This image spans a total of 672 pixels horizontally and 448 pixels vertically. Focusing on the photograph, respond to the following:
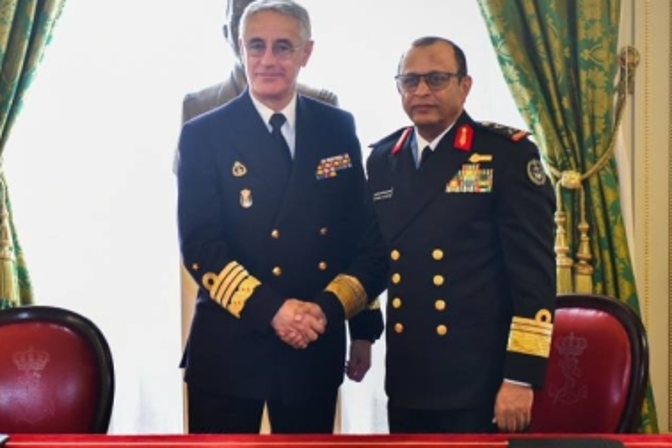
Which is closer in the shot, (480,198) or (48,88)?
(480,198)

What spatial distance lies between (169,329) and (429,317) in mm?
1706

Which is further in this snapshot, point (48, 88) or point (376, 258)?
point (48, 88)

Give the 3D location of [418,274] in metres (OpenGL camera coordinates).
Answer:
(0.17, -0.10, -2.25)

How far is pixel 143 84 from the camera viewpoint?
12.2ft

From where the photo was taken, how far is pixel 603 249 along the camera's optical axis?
362cm

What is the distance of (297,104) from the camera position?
2.55m

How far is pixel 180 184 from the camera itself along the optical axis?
249 centimetres

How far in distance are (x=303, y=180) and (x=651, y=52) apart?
1.73 m

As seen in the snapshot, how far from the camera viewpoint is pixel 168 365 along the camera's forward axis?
12.4ft

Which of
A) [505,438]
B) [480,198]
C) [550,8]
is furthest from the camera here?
[550,8]

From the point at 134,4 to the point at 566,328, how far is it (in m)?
2.06

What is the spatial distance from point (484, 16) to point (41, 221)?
1661 mm

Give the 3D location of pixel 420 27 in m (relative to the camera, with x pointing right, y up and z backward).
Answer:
(0.29, 0.67, -3.73)

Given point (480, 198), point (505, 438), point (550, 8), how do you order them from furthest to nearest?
point (550, 8) > point (480, 198) > point (505, 438)

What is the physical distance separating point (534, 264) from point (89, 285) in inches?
80.1

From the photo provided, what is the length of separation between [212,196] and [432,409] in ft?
2.25

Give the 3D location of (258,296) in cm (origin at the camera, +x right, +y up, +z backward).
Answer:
(-16, -15, -232)

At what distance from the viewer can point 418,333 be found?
7.40 feet

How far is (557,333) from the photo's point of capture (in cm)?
231

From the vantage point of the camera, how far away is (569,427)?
2264 millimetres

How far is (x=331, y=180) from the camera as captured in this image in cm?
251

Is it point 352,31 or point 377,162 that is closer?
point 377,162
